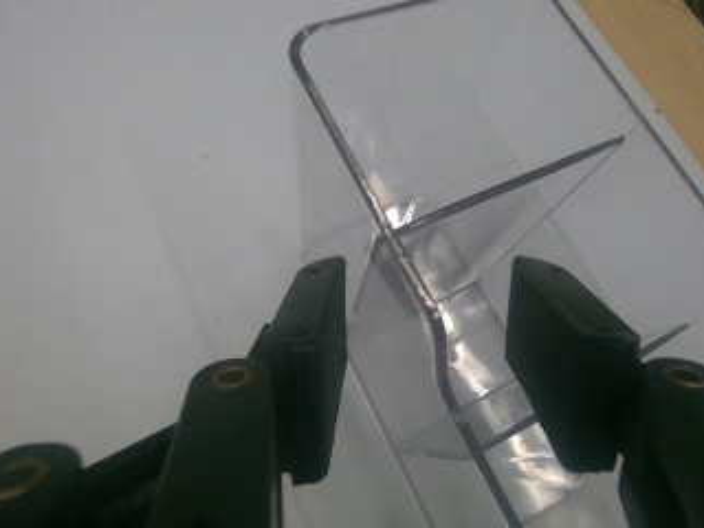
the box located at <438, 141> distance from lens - 0.215 m
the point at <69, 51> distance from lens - 0.210 m
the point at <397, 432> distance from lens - 0.167 m
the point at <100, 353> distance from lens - 0.167 m
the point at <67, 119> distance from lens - 0.198 m
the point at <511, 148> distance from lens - 0.219 m
